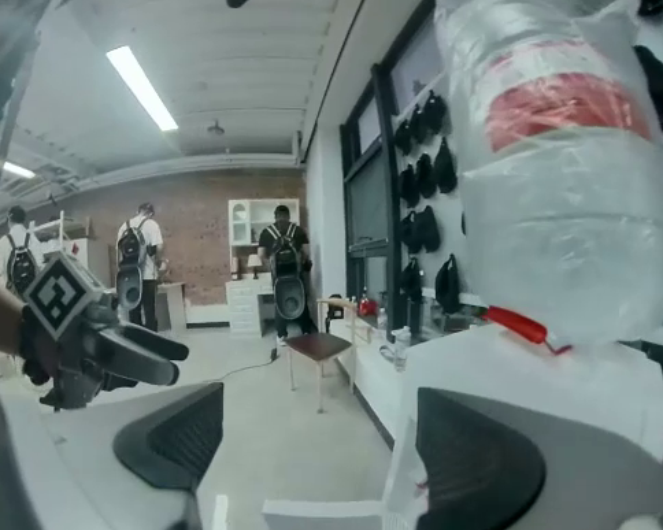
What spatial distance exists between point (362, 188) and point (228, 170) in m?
2.270

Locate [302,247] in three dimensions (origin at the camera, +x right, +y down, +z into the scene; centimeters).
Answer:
(-33.7, -20.9, 237.3)

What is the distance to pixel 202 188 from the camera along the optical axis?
2846 mm

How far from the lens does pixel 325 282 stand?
2.260 m

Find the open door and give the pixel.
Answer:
[326, 525]

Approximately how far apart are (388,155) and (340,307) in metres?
1.414

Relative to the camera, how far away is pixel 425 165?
1128 millimetres

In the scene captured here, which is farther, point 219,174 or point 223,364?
point 219,174

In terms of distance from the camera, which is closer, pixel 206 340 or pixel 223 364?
pixel 223 364

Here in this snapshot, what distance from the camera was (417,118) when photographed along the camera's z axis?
112.5 centimetres

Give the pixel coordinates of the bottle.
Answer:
[559,149]

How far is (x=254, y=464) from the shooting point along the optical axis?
2.285ft

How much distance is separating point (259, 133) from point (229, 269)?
208.7 centimetres

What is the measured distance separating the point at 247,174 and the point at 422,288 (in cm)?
303.0

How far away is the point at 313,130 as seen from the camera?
256.1 centimetres

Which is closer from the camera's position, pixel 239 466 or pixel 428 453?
pixel 428 453

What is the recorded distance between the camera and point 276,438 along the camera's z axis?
89.4cm

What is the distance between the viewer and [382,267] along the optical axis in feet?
6.153

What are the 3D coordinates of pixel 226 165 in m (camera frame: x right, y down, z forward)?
(-1.532, -1.534, 2.773)
